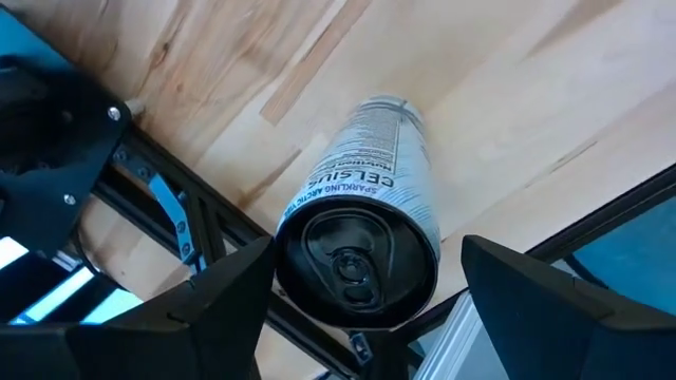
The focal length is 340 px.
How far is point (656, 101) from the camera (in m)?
0.208
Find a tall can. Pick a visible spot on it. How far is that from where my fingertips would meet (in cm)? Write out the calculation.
Where the fingertips would meet: at (372, 252), depth ≈ 11.0 cm
Tall can: at (360, 244), depth ≈ 10.7 cm
Ahead = object depth − fingertip depth = 10.7 − 11.0 = -0.3 cm
Right of the fingertips ≈ -0.4 cm
Down from the fingertips ≈ -0.3 cm
Straight-line distance = √(ahead² + right² + down²) = √((-0.3)² + (-0.4)² + (-0.3)²) = 0.6 cm
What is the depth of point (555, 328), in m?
0.068
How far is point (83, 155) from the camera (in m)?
0.273
